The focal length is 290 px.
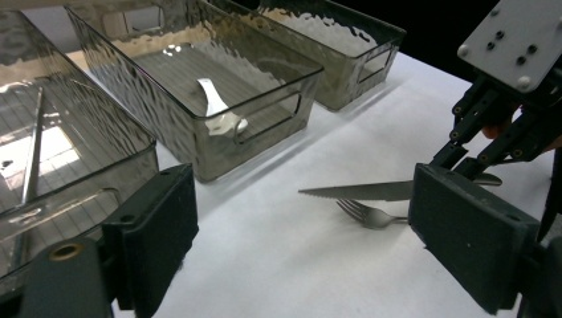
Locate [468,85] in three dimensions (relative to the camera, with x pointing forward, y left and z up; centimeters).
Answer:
(48.6, -32.0, 12.6)

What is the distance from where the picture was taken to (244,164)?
0.287 metres

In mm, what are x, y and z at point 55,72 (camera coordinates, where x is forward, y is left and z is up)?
(302, 239, 92)

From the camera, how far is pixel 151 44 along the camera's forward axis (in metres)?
0.412

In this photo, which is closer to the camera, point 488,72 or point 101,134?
point 488,72

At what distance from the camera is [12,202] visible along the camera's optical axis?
22.2 centimetres

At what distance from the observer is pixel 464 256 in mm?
74

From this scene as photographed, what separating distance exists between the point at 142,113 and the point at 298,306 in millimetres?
233

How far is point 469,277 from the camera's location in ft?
0.238

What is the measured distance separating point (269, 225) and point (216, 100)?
16.6 centimetres

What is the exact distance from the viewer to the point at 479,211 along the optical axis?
0.227 feet

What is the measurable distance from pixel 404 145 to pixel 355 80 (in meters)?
0.100

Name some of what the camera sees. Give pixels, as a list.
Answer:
- knife [358, 192]

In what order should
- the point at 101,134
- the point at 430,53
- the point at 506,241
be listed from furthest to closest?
the point at 430,53 → the point at 101,134 → the point at 506,241

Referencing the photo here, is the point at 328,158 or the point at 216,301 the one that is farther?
the point at 328,158

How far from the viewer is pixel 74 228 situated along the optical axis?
212 millimetres

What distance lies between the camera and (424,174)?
89 mm

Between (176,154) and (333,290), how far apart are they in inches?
7.17
